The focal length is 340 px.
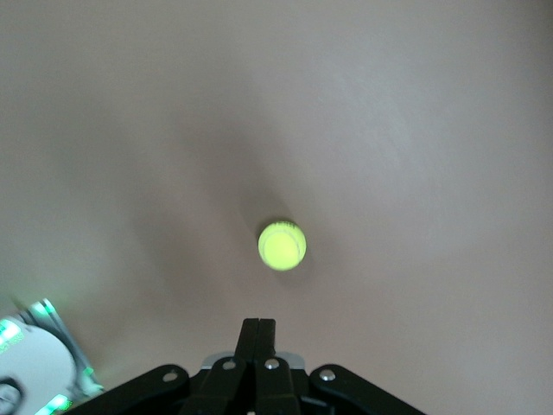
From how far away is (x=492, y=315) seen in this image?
18.50 inches

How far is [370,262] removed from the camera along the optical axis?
1.536 feet

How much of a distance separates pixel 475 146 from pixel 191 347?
506 mm

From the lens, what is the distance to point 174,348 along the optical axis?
545 millimetres

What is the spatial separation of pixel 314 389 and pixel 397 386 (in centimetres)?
49.8

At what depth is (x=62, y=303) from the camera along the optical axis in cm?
54.5

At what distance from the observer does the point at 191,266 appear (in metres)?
0.501

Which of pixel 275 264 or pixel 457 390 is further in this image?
pixel 457 390

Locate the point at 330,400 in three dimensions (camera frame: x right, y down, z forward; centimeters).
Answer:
(1.6, 5.7, 10.1)

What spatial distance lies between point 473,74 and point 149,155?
42.5 centimetres

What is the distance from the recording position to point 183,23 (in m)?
0.417

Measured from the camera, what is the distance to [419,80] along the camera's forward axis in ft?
1.318

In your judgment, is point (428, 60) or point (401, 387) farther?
point (401, 387)

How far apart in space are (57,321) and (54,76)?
0.387 meters

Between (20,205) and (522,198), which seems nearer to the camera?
(522,198)

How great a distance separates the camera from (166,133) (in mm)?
455

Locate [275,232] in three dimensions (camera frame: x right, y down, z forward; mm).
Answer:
(-5, 28, 444)

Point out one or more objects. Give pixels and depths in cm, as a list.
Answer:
- tennis ball [282, 247]: 44.1 cm
